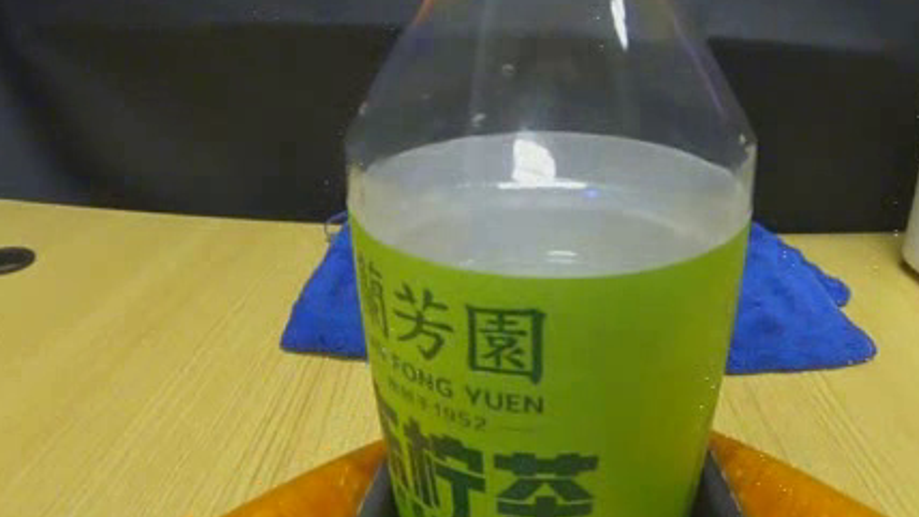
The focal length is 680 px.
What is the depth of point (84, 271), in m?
0.382
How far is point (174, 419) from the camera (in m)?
0.248
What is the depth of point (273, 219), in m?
0.518
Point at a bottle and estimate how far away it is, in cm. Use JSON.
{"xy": [550, 151], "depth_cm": 8.1}
